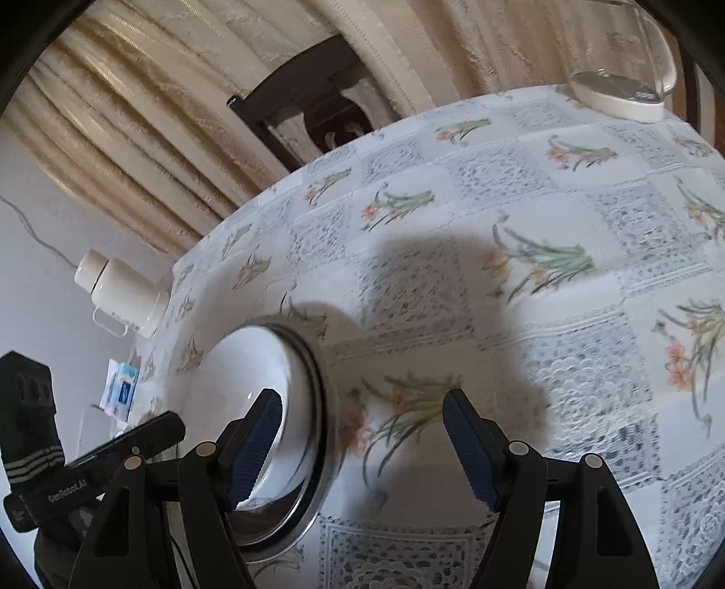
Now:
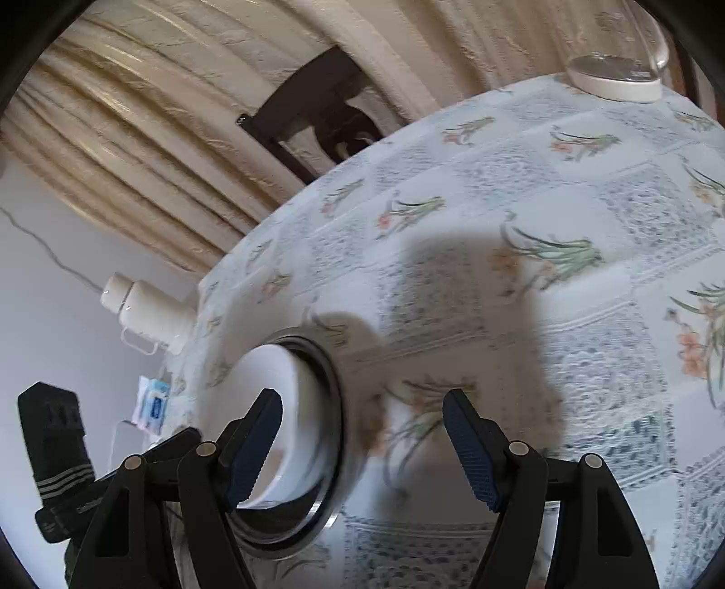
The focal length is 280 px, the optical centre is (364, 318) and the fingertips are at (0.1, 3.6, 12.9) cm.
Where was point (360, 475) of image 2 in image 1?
[337, 474]
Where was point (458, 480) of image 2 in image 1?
[441, 483]
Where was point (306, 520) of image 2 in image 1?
[285, 520]
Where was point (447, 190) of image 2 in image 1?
[438, 186]
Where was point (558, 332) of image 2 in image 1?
[547, 337]
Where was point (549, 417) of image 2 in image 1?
[537, 421]
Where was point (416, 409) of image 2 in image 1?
[397, 407]
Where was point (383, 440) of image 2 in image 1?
[361, 438]
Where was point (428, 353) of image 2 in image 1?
[411, 350]
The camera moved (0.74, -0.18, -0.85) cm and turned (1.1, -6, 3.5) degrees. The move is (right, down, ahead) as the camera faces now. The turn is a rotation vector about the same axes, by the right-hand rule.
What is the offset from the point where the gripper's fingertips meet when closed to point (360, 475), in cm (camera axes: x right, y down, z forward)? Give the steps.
In image 1: (337, 474)
Lens distortion: too large to triangulate
Estimated depth ≈ 16.3 cm
Right of the camera ≈ -0.3 cm
Down from the camera ≈ 10.2 cm
From the fingertips = (right, down, depth) - fingertips = (-0.3, 10.2, 16.3) - (0.1, 3.6, 12.9) = (-0.4, 6.6, 3.4) cm
Would closing now pinch that exact spot? no
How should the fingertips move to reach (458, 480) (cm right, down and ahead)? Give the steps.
In image 1: (441, 483)
Lens distortion: too large to triangulate
Estimated depth ≈ 12.6 cm
Right of the camera ≈ 5.1 cm
Down from the camera ≈ 8.7 cm
From the fingertips = (right, down, depth) - fingertips = (5.1, 8.7, 12.6) - (0.1, 3.6, 12.9) = (5.0, 5.1, -0.3) cm
Would closing now pinch that exact spot? no
